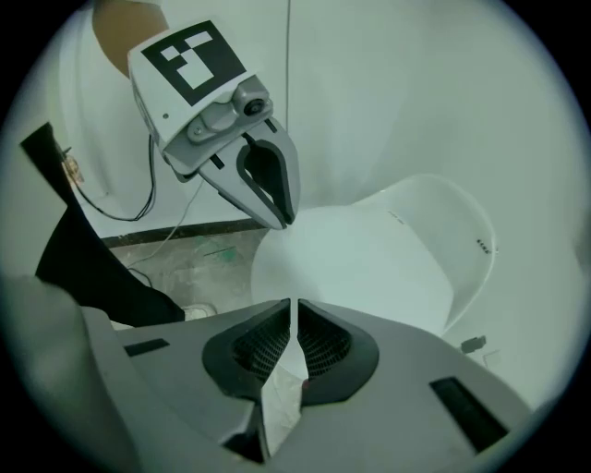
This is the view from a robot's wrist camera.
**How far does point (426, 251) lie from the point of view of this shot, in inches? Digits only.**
11.2

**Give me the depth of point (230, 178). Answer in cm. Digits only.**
10.4

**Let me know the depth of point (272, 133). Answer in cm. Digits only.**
11.6

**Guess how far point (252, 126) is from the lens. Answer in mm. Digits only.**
101

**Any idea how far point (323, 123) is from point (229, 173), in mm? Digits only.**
558

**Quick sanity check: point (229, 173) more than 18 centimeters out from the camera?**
Nope

